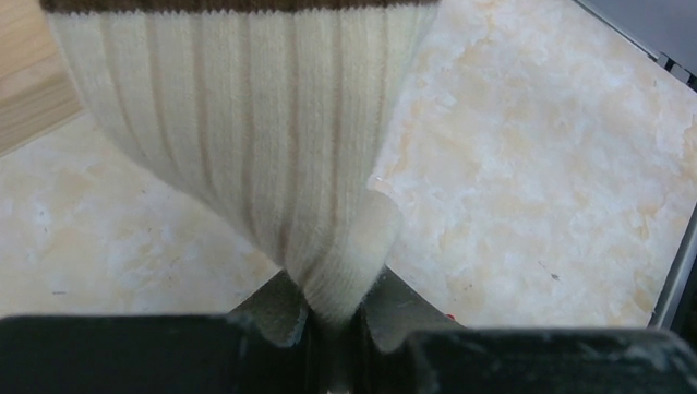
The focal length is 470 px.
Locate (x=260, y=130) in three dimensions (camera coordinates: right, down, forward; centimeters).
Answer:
(-1.2, -0.9, 6.5)

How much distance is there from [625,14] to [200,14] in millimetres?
626

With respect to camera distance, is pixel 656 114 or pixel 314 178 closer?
pixel 314 178

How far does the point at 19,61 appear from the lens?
1.102 feet

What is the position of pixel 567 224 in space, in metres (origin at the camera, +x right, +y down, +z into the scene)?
(0.187, 0.023, 0.406)

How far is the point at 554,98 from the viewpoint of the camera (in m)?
0.45

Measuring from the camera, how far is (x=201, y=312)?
0.265 feet

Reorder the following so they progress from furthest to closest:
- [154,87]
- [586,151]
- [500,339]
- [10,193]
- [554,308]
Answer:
[586,151], [554,308], [10,193], [154,87], [500,339]

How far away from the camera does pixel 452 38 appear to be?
1.458 ft

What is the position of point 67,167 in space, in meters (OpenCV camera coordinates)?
(-0.200, -0.021, 0.327)

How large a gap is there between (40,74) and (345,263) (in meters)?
0.30

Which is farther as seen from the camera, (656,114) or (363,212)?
(656,114)

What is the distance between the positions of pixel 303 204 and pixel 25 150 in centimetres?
33.7

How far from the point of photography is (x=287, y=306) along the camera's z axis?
3.33 inches

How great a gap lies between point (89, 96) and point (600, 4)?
0.62 m

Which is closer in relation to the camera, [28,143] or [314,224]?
[314,224]

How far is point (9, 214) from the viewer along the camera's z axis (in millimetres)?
309

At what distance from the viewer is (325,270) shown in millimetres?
78

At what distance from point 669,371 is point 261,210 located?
5.4cm

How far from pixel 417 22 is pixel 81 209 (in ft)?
1.07

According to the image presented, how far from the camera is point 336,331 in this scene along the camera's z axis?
3.33 inches

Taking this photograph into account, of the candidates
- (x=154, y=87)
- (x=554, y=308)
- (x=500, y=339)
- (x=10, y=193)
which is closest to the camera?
(x=500, y=339)

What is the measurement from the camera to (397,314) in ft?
0.26
